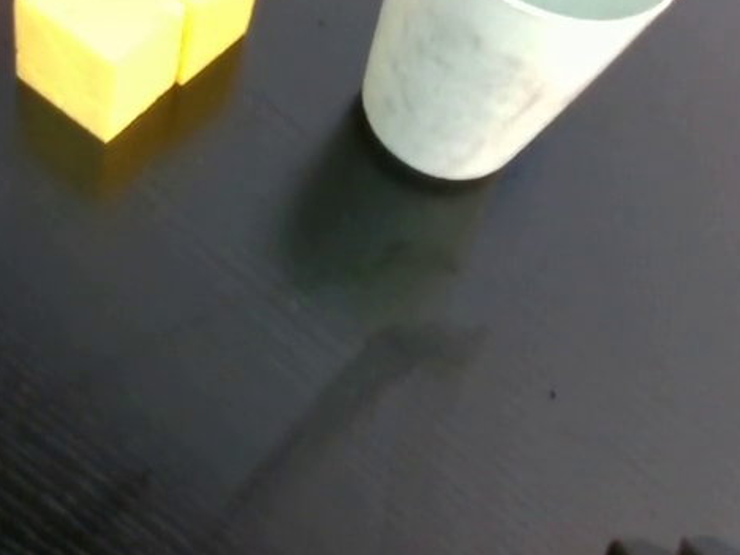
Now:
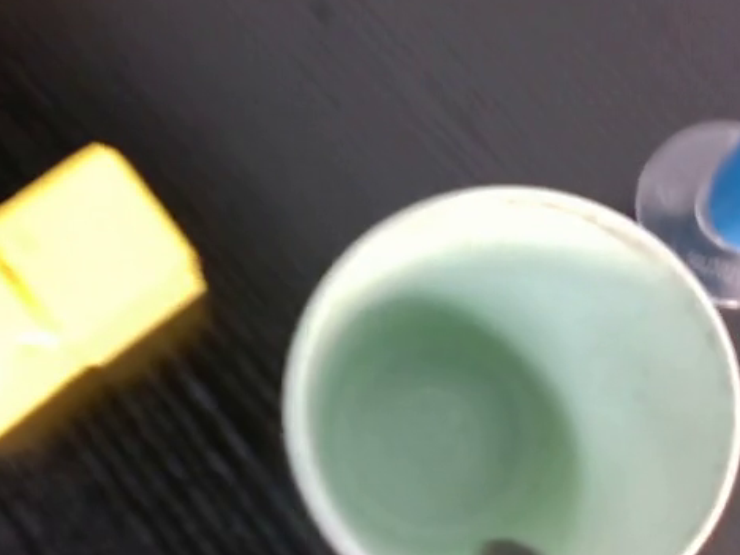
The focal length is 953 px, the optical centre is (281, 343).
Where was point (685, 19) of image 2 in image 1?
out of view
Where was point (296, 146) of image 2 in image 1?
out of view
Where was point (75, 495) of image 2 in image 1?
[186, 176]
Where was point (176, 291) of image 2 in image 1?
[243, 8]
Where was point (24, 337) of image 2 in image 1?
[161, 2]
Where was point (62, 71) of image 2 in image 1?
out of view
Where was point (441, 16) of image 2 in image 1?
out of view
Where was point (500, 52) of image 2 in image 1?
out of view
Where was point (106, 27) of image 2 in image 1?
out of view
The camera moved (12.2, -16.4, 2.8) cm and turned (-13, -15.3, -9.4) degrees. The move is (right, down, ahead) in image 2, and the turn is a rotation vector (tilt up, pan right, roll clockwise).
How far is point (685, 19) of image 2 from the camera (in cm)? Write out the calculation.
In image 1: out of view, so can't triangulate
Depth by eye ≈ 29.7 cm
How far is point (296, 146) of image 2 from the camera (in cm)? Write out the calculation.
In image 1: out of view, so can't triangulate
Depth by eye ≈ 28.4 cm
